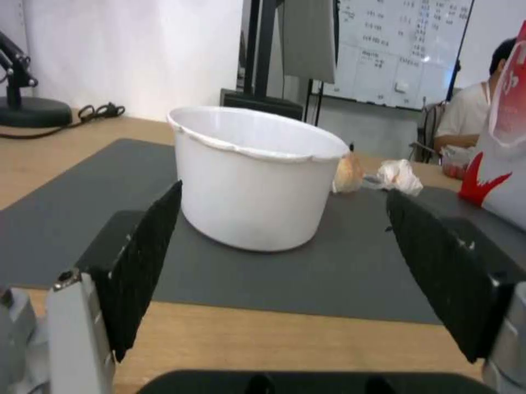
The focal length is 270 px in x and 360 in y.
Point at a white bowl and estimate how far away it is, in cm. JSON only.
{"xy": [252, 175], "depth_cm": 24.7}
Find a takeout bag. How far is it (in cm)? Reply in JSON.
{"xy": [507, 148], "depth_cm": 47.5}
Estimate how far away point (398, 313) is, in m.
0.250
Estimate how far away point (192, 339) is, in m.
0.196
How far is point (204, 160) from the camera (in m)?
0.254
